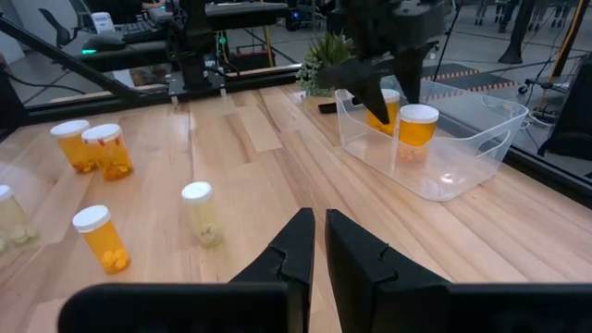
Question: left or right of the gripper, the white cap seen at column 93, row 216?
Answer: It's left for the white cap seen at column 93, row 216.

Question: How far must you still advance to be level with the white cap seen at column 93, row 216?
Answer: Roughly 12.3 centimetres.

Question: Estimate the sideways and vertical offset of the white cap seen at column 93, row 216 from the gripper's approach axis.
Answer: Shift 17.9 centimetres left and 7.1 centimetres down.

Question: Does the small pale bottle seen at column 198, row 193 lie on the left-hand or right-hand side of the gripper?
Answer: Easy: left.

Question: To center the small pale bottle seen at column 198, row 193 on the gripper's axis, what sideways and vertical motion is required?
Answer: Shift 9.8 centimetres left and 6.2 centimetres down.

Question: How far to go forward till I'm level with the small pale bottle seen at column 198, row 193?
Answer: 15.0 centimetres.

